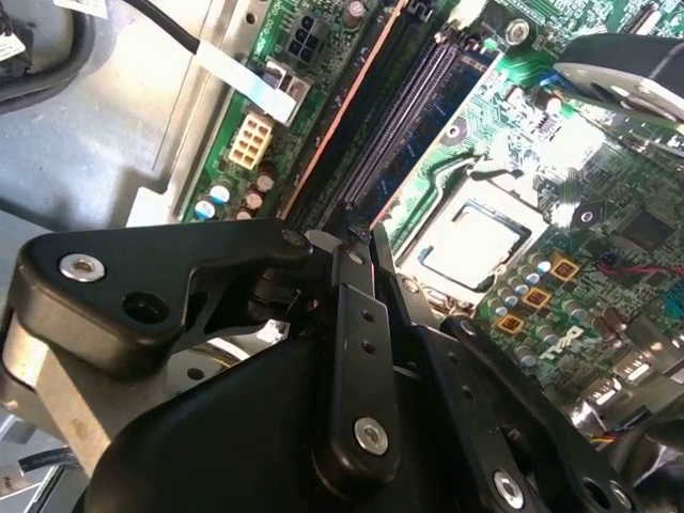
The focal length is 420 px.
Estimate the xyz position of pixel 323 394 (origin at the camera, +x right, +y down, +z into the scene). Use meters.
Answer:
(-0.003, 0.023, 0.071)

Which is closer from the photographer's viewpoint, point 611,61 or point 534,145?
point 611,61

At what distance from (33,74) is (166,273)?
139 mm

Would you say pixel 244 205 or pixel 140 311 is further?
pixel 244 205

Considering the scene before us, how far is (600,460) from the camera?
0.273ft

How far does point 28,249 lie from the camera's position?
6.9 cm

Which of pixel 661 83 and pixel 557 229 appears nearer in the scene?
pixel 661 83

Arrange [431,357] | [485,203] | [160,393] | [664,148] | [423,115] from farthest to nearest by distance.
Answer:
[485,203], [423,115], [664,148], [431,357], [160,393]

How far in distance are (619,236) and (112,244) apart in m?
0.206

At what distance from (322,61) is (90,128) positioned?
107 mm

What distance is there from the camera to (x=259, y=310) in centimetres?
10.7

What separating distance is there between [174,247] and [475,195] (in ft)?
0.428

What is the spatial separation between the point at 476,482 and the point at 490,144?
139 mm

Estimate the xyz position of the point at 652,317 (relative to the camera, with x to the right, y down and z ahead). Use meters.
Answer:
(0.160, 0.032, 0.215)

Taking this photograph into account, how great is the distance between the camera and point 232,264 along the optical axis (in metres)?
0.093

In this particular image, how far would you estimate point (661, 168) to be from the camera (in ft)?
0.578

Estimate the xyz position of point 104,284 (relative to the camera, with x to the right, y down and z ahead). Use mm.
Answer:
(-39, 5, 69)

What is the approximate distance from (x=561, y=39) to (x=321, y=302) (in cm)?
13.1

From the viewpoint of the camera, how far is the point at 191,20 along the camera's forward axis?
0.527 feet

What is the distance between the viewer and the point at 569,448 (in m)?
0.082

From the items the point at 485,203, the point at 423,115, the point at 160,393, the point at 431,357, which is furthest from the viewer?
the point at 485,203

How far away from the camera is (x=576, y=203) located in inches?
7.23

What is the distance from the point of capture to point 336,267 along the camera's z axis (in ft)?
0.376
